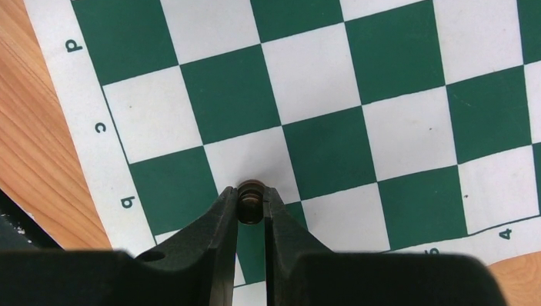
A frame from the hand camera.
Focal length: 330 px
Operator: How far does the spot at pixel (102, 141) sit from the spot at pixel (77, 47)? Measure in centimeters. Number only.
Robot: 4.3
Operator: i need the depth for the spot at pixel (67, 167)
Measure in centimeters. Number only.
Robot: 15.4
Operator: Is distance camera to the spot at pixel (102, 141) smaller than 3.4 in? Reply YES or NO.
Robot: NO
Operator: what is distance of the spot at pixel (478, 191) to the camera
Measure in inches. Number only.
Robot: 6.3
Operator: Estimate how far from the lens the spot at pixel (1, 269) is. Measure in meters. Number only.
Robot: 0.032
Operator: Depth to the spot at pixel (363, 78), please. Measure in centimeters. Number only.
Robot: 14.7
